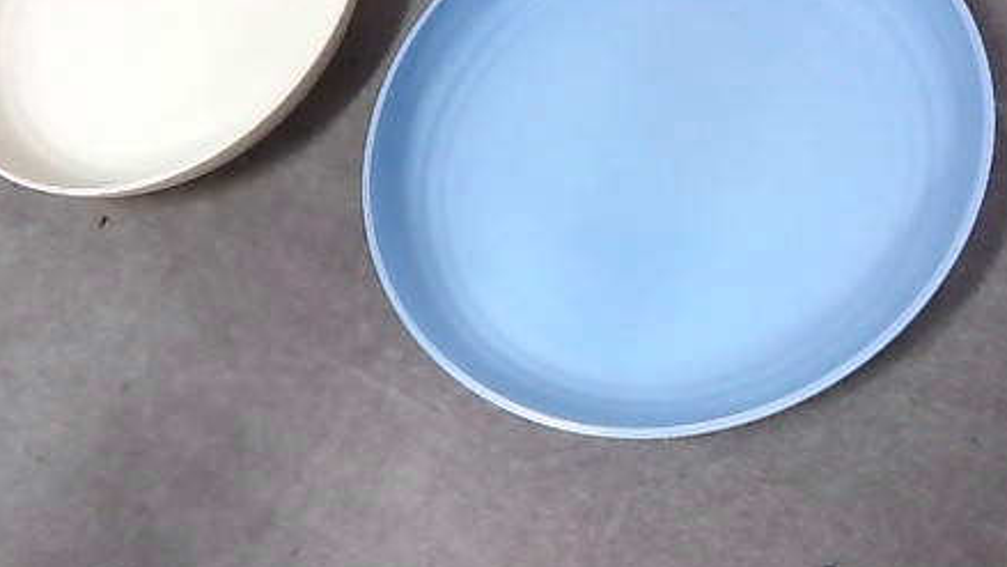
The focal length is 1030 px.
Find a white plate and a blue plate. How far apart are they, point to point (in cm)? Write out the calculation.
White plate: pixel (129, 28), depth ≈ 43.7 cm
Blue plate: pixel (680, 141), depth ≈ 35.2 cm
Gap in the image plane ≈ 22.4 cm
Depth gap = 43.7 − 35.2 = 8.5 cm
Straight-line distance = √(gap in the image plane² + depth gap²) = √(22.4² + 8.5²) = 24.0 cm
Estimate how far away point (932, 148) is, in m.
0.32
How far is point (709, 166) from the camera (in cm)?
34.6
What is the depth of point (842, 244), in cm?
32.4
